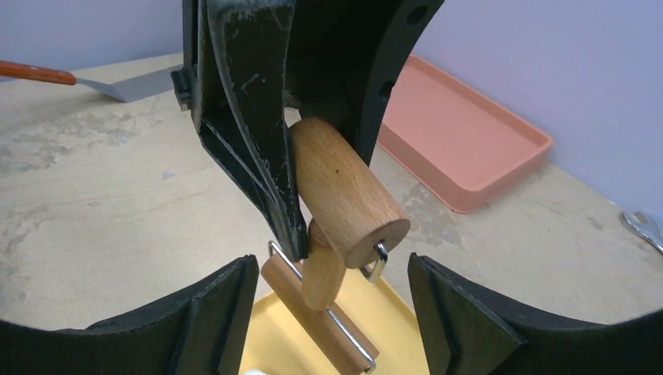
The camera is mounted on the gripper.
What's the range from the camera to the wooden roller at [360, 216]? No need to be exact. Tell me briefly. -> 12 centimetres.
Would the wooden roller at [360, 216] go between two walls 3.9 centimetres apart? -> yes
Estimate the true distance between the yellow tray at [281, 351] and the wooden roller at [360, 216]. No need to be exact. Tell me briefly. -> Somewhere around 24 centimetres.
